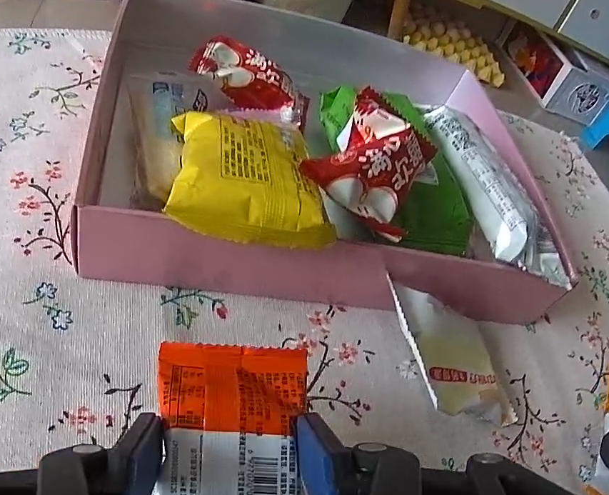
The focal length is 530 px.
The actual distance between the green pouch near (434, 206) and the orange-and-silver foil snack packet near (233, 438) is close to 6.7 inches.
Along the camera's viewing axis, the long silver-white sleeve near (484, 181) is 10.6 inches out.
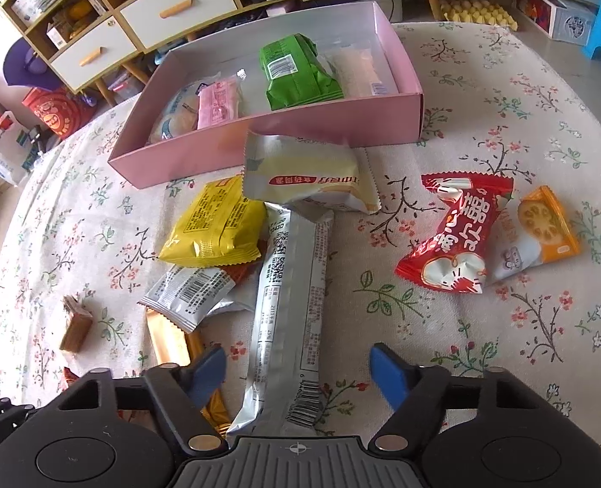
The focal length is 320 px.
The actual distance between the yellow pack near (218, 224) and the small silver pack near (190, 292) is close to 1.6 inches.
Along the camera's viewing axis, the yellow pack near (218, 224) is 6.8 inches out.
